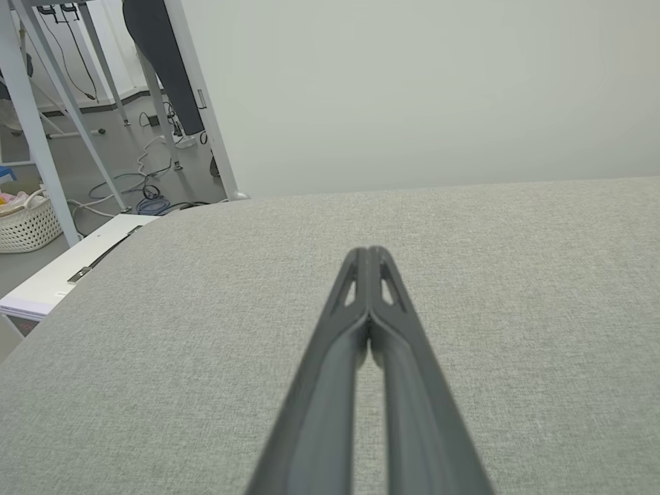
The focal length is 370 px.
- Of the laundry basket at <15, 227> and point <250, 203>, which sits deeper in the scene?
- The laundry basket at <15, 227>.
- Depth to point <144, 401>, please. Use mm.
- 266 mm.
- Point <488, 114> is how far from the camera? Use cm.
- 61.1 cm.
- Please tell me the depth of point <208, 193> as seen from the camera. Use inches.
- 56.6 in.
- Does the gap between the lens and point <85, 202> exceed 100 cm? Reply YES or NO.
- YES.
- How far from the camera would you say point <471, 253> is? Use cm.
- 32.8 cm.
